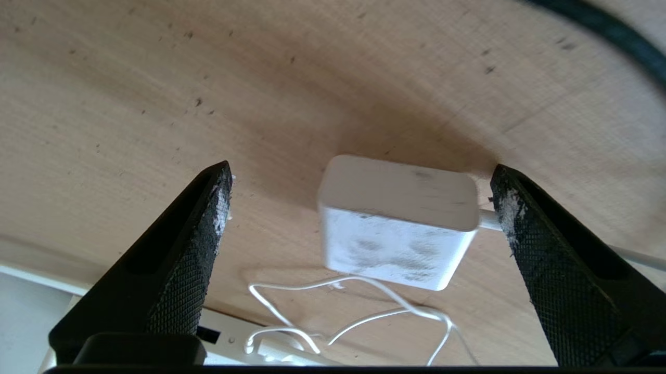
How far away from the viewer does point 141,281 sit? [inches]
2.7 inches, roughly.
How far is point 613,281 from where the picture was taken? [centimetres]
Estimated at 7.1 centimetres.
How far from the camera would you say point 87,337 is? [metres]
It's roughly 0.059 metres from the lens.
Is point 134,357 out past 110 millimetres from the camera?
no
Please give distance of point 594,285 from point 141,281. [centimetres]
I'd say 9.5 centimetres.
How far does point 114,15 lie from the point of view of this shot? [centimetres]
I'd estimate 11.2 centimetres.
